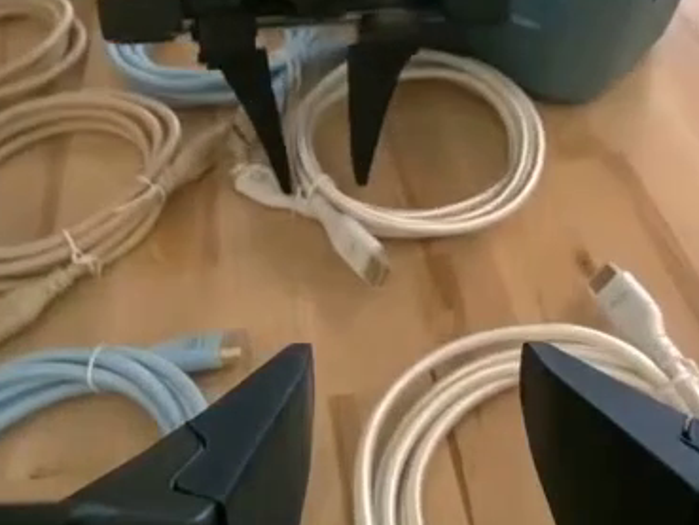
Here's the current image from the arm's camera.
Calculate the end-effector-frame translation, excluding approach, that aligns the gripper with the blue bin at [573, 57].
[a] left by 9.8 cm; down by 4.8 cm [b] left by 9.8 cm; up by 4.8 cm [c] right by 9.8 cm; down by 4.8 cm [d] right by 9.8 cm; up by 4.8 cm

[d]

How far ahead of the fingertips is the blue bin at [573, 57], measured along the gripper's pointing direction?
[a] 26.4 cm [b] 52.5 cm [c] 104.3 cm

[a]

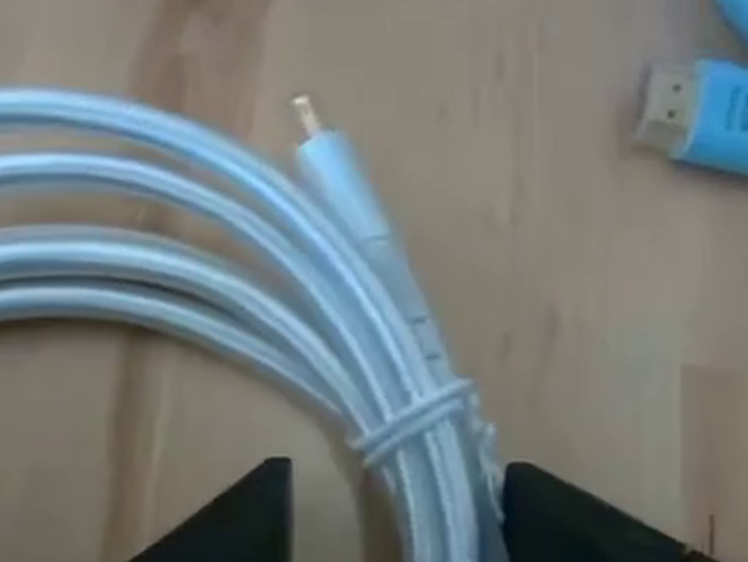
Calculate the end-effector-frame translation, excluding approach, that aligns the gripper with the plug at [734, 119].
[a] left by 6.5 cm; down by 5.7 cm [b] right by 6.5 cm; down by 5.7 cm [c] right by 6.5 cm; up by 5.7 cm [d] left by 6.5 cm; up by 5.7 cm

[c]

How far ahead of the fingertips is the plug at [734, 119], measured along the gripper's pointing direction?
[a] 4.2 cm [b] 2.0 cm

[a]

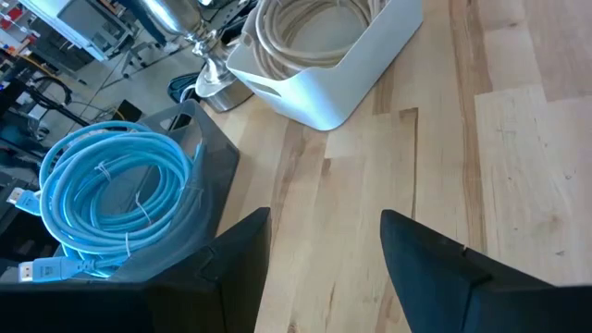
How far ahead of the fingertips is the white bin at [315, 97], measured along the gripper's pointing direction?
[a] 9.1 cm [b] 2.3 cm [c] 4.6 cm [d] 18.0 cm

[d]

